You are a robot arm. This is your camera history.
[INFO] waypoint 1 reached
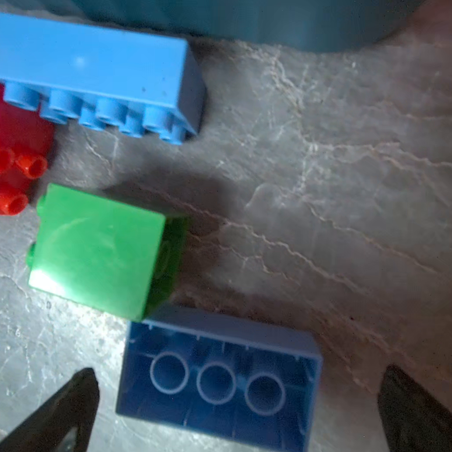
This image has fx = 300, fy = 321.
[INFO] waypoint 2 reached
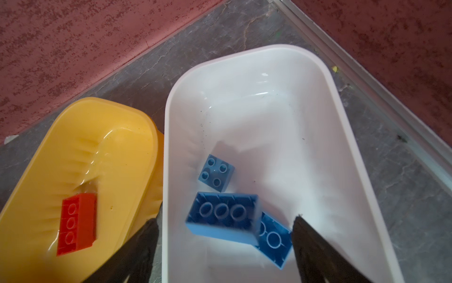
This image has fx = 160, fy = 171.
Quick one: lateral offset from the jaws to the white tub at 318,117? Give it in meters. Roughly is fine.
Compared with the fingertips, the white tub at 318,117 sits off to the side by 0.10m right.
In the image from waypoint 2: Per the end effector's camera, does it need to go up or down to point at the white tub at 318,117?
To be aimed dead at the white tub at 318,117, I should move in my camera view up.
